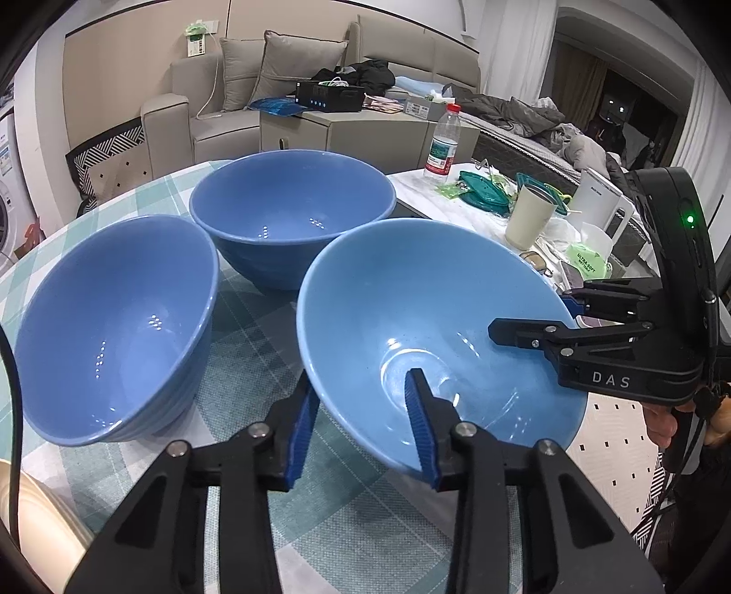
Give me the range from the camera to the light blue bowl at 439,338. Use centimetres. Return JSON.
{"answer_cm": 20.1}
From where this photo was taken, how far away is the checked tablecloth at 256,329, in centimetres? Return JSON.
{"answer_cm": 21.1}
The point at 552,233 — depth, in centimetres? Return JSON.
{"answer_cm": 55.3}
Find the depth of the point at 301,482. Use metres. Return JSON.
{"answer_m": 0.142}
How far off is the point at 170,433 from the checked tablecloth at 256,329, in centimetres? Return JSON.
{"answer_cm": 10.7}
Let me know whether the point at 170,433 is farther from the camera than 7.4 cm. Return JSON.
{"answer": true}
